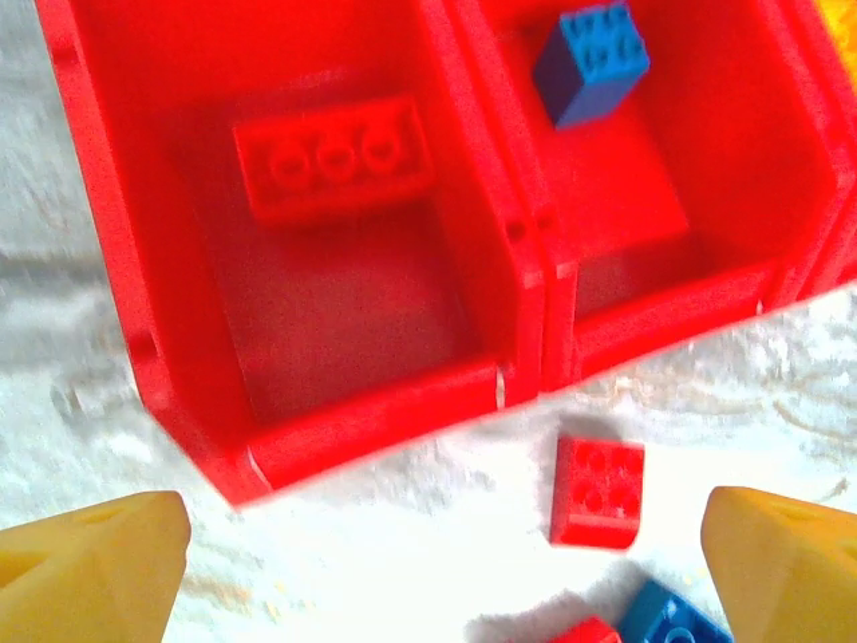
Question: quick one: does the red tray at pixel <364, 253> move right or left to get to the blue lego at pixel <593, 59>?
Answer: right

Question: So if the red tray at pixel <364, 253> were to go to where the red lego at pixel <599, 474> is, what's that move in the camera's left/right, up/down and forward/back? (Unit: mm) No need to be exact.
Answer: 98 millimetres right; 93 millimetres down; 16 millimetres back

Question: Relative to the photo, should the blue lego at pixel <593, 59> be pushed down or up so it arrives at the red lego at pixel <599, 474>?
Answer: down

Question: Is 300 millimetres forward too short, in the sense that the gripper's fingertips would stop short of the blue lego at pixel <593, 59>?
Answer: no

